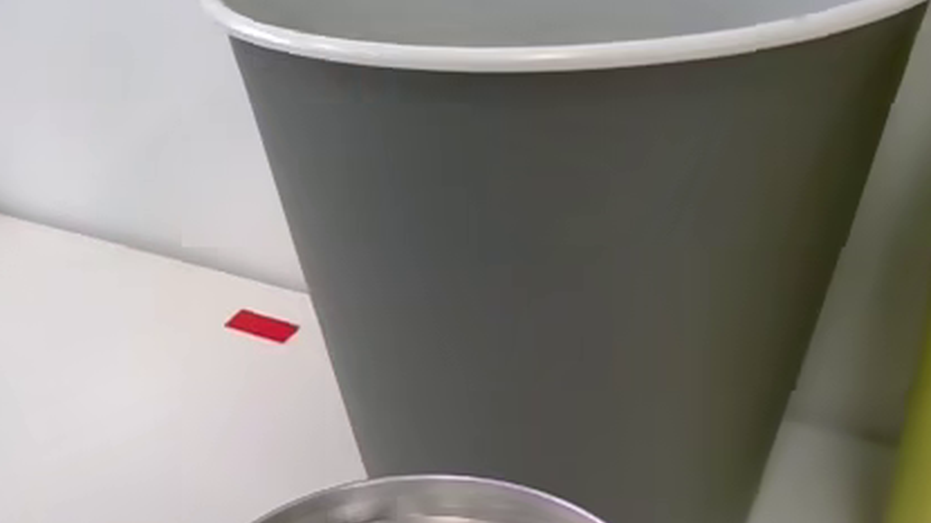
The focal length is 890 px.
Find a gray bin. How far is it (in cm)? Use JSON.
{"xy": [591, 212], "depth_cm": 20.1}
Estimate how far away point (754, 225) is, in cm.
21.3
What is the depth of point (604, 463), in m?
0.265
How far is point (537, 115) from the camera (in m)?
0.184
